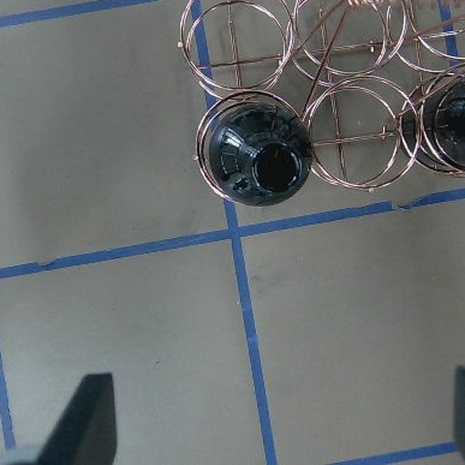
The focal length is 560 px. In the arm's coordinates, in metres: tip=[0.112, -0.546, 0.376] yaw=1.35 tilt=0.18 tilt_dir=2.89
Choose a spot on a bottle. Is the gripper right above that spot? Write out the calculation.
Bottle: pixel (258, 151)
Spot straight below the gripper: (252, 264)
Error right in the image ≈ 0.000 m
Error up in the image ≈ 0.079 m
Image right, in the arm's axes = (cos(yaw), sin(yaw)) = (cos(1.35), sin(1.35)) = (0.219, 0.976)
Image up, in the arm's axes = (-sin(yaw), cos(yaw)) = (-0.976, 0.219)
Move = error right × image right + error up × image up = 0.000 × (0.219, 0.976) + 0.079 × (-0.976, 0.219) = (-0.077, 0.017) m
Target = tip + move = (0.112, -0.546) + (-0.077, 0.017) = (0.035, -0.529) m
Distance to move = √((-0.077)² + 0.017²) = 0.079 m
Lined up (within 0.02 m)? 0.079 ≥ 0.02, so no
